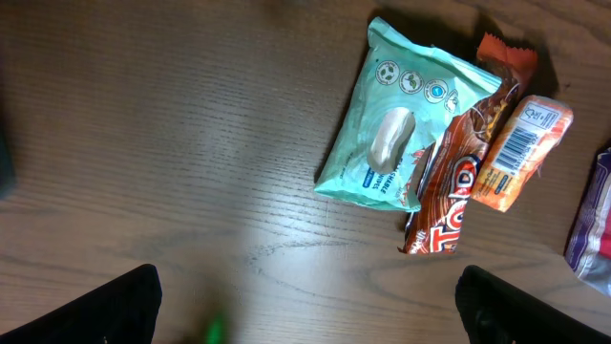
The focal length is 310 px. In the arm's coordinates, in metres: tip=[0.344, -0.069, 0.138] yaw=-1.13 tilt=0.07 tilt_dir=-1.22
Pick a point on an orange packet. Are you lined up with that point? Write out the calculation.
Orange packet: pixel (539, 120)
Spot straight below the gripper: (293, 128)
Error right in the picture ≈ 0.158 m
Error up in the picture ≈ 0.016 m
Picture right, in the arm's axes = (cos(yaw), sin(yaw)) = (cos(-1.13), sin(-1.13)) = (0.427, -0.904)
Picture up, in the arm's axes = (-sin(yaw), cos(yaw)) = (0.904, 0.427)
Move = error right × picture right + error up × picture up = 0.158 × (0.427, -0.904) + 0.016 × (0.904, 0.427) = (0.082, -0.136) m
Target = tip + move = (0.344, -0.069) + (0.082, -0.136) = (0.426, -0.205) m
Distance to move = √(0.082² + (-0.136)²) = 0.159 m
Lined up (within 0.02 m)? 0.159 ≥ 0.02, so no
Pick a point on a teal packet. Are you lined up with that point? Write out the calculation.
Teal packet: pixel (418, 86)
Spot straight below the gripper: (293, 128)
Error right in the picture ≈ 0.071 m
Error up in the picture ≈ 0.038 m
Picture right, in the arm's axes = (cos(yaw), sin(yaw)) = (cos(-1.13), sin(-1.13)) = (0.427, -0.904)
Picture up, in the arm's axes = (-sin(yaw), cos(yaw)) = (0.904, 0.427)
Move = error right × picture right + error up × picture up = 0.071 × (0.427, -0.904) + 0.038 × (0.904, 0.427) = (0.065, -0.048) m
Target = tip + move = (0.344, -0.069) + (0.065, -0.048) = (0.409, -0.117) m
Distance to move = √(0.065² + (-0.048)²) = 0.081 m
Lined up (within 0.02 m)? 0.081 ≥ 0.02, so no
